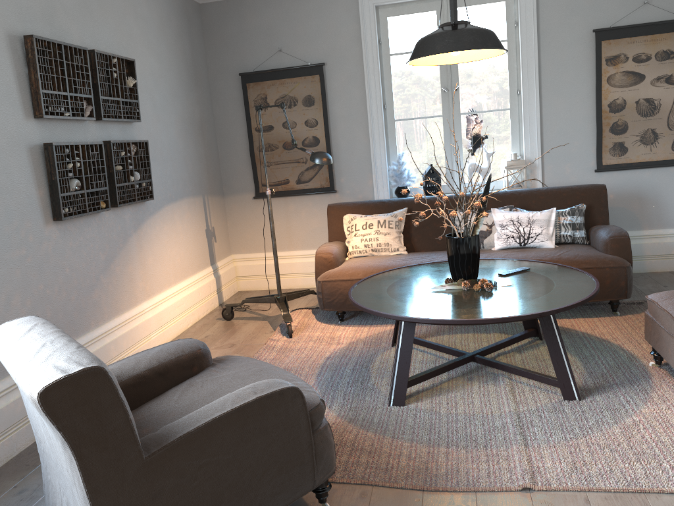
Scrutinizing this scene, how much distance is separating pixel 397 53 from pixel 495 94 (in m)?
0.91

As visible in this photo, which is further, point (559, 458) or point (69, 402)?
point (559, 458)

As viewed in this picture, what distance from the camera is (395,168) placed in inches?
200

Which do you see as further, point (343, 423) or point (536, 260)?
point (536, 260)

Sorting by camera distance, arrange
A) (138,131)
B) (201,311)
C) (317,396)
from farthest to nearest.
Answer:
(201,311)
(138,131)
(317,396)

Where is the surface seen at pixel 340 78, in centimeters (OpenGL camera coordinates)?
(3, 150, -513)

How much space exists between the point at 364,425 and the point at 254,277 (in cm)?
309

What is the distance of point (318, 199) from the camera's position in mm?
5373

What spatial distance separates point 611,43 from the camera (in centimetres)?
464

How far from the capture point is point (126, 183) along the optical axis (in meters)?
3.77

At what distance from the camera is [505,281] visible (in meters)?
3.15

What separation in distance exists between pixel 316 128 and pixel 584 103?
2.27 metres

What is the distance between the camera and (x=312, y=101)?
5.17 meters

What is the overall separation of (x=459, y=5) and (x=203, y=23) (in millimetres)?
2261

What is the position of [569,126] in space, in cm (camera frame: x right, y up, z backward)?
(194, 102, -486)

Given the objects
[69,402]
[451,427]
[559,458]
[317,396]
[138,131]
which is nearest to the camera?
[69,402]

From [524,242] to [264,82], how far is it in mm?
2664

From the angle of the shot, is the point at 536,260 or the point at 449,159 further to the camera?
the point at 449,159

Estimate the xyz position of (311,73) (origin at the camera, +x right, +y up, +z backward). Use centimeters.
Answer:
(-23, 154, -513)

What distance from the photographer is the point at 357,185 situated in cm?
528

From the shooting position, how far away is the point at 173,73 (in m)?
4.65

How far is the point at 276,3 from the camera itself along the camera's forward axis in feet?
16.8

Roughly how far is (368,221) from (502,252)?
1.04m
